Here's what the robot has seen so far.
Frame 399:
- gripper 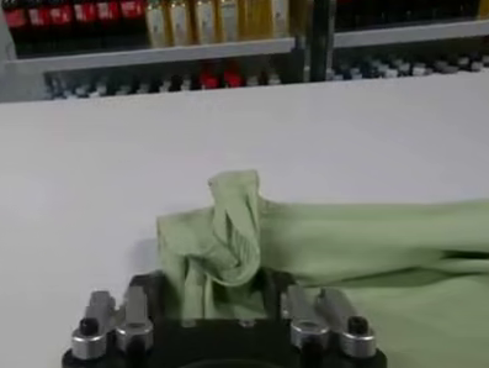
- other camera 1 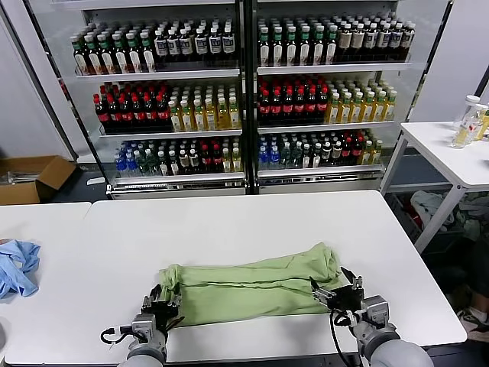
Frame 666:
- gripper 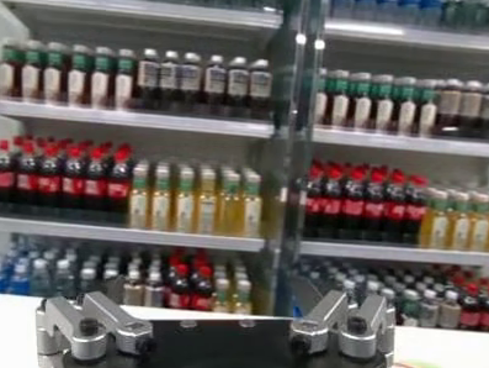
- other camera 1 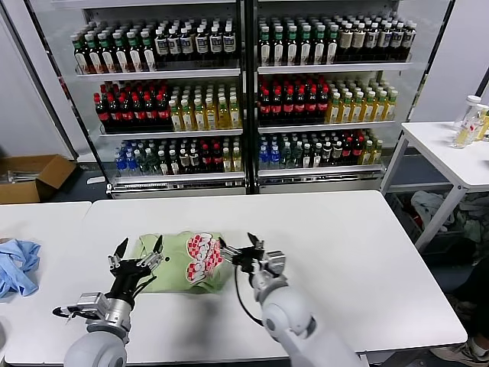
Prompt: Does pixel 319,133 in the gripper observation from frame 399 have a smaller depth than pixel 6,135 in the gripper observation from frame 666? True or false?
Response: true

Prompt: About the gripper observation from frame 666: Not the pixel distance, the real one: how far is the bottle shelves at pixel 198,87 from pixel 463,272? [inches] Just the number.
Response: 45.6

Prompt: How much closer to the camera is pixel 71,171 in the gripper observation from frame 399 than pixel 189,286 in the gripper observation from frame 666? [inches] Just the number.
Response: 35.5

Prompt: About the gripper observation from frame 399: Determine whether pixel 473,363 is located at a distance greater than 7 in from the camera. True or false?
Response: true

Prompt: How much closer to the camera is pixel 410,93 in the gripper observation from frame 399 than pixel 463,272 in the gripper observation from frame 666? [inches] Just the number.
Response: 41.9

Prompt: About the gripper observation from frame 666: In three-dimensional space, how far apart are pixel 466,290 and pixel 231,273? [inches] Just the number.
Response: 30.4

